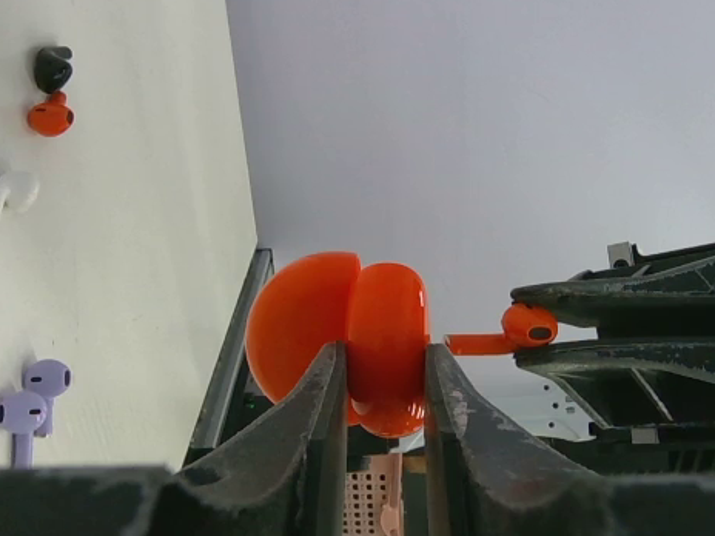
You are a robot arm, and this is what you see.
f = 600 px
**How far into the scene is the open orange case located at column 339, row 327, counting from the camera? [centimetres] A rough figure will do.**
Roughly 16 centimetres.

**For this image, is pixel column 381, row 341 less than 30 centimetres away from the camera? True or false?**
True

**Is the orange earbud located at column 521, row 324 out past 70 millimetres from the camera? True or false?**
True

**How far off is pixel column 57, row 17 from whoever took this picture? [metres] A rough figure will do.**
Maybe 0.28 metres.

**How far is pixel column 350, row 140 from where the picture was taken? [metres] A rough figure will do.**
I'd estimate 0.77 metres.

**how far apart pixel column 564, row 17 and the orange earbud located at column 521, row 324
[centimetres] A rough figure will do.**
Roughly 65 centimetres.

